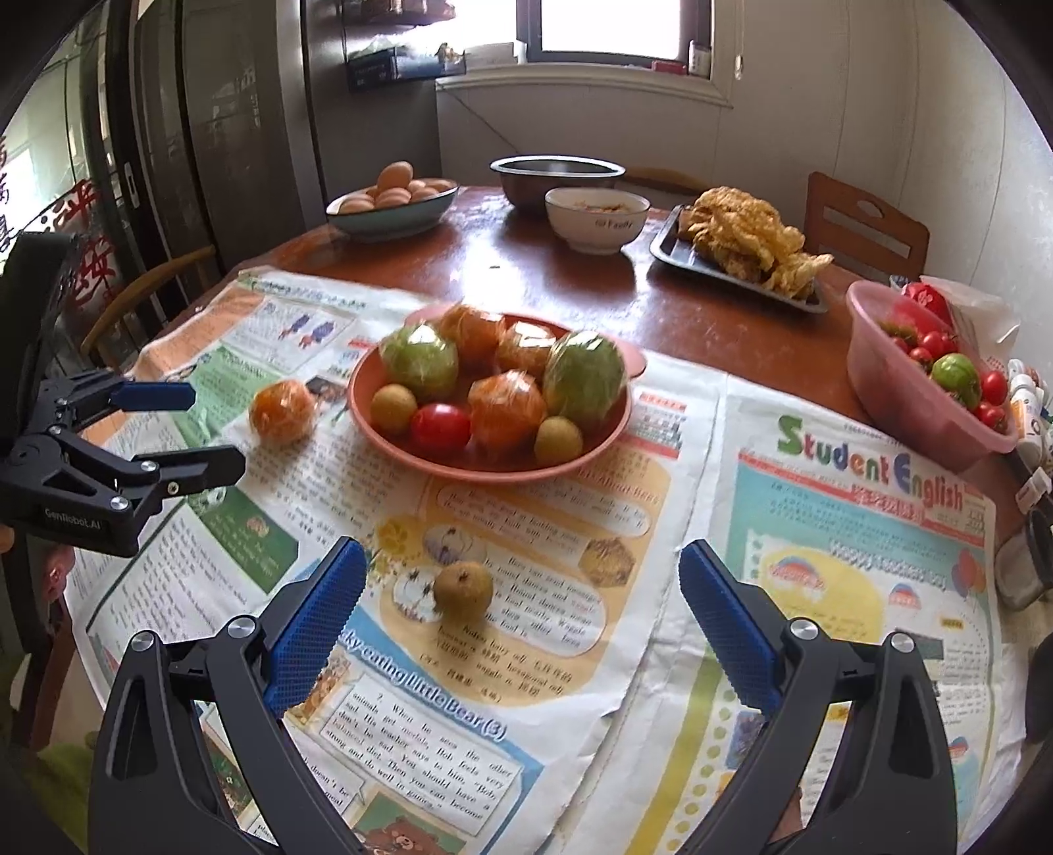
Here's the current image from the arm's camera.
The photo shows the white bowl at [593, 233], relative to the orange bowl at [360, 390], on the right.
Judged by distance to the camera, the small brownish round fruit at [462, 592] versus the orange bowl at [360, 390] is closer.
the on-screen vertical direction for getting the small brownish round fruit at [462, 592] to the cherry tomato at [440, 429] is up
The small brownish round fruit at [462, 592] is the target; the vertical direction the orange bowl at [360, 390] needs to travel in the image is down.
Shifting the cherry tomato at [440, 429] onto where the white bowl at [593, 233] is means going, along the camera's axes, 11.2 centimetres right, 20.1 centimetres up and 17.6 centimetres forward.
